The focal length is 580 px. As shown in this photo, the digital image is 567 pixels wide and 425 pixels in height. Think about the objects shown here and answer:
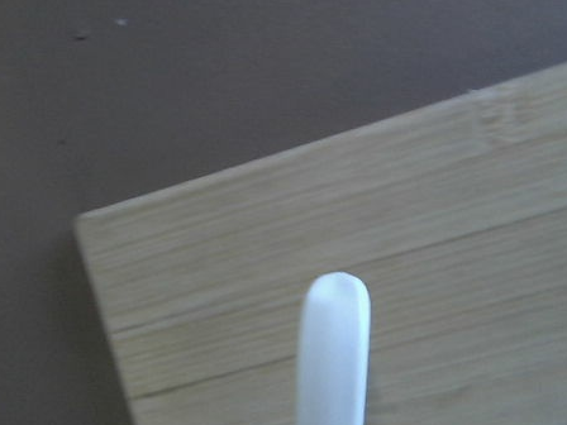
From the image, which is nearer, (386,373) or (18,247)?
(386,373)

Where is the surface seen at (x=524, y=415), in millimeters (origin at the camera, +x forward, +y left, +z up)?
(183, -74, -62)

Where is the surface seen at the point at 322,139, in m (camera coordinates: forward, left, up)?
(0.190, -0.013, 0.024)

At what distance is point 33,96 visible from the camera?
0.697ft

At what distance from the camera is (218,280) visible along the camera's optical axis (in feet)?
0.629

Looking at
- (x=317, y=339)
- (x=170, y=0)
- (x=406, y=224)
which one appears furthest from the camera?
(x=170, y=0)

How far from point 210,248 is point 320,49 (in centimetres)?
7.8

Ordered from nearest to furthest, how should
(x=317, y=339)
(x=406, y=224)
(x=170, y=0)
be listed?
(x=317, y=339) → (x=406, y=224) → (x=170, y=0)

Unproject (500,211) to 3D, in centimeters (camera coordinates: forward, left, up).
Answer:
(18.2, -6.7, 0.0)

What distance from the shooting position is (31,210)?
0.213m

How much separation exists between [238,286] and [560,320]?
0.100m

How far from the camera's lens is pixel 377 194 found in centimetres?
18.6

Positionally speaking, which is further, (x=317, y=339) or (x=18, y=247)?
(x=18, y=247)

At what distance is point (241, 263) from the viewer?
191mm

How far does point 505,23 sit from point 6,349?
211 millimetres

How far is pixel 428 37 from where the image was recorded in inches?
7.76

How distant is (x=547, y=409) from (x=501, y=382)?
0.015 meters

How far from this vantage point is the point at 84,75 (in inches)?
8.27

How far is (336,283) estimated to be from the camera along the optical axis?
14.1cm

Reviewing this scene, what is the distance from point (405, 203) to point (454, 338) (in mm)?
45

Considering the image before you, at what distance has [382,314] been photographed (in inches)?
7.36

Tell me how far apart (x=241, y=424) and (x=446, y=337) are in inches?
2.82

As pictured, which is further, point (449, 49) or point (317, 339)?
point (449, 49)
